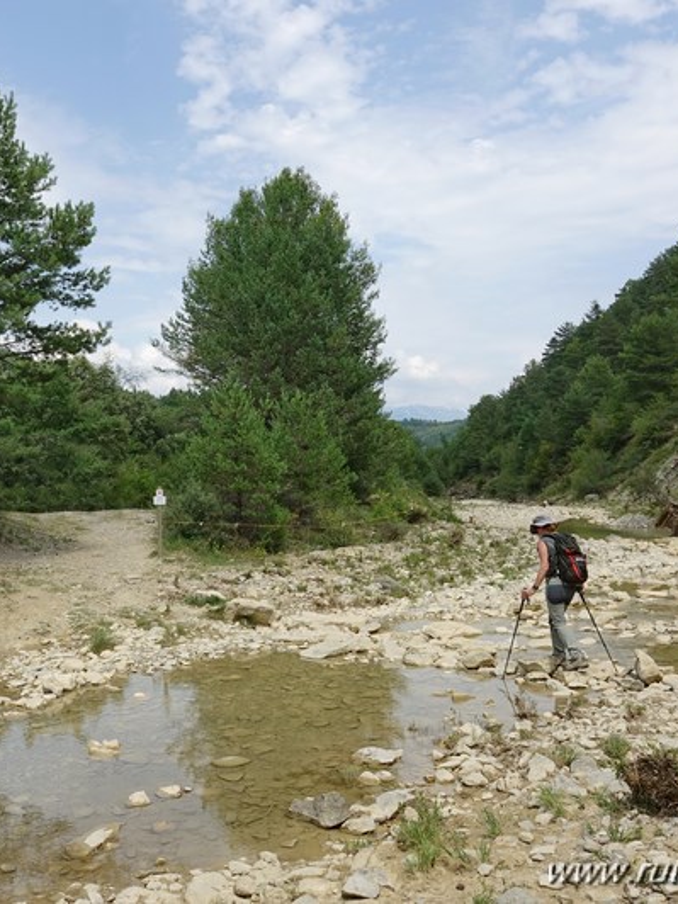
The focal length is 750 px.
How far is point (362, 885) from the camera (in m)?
5.371
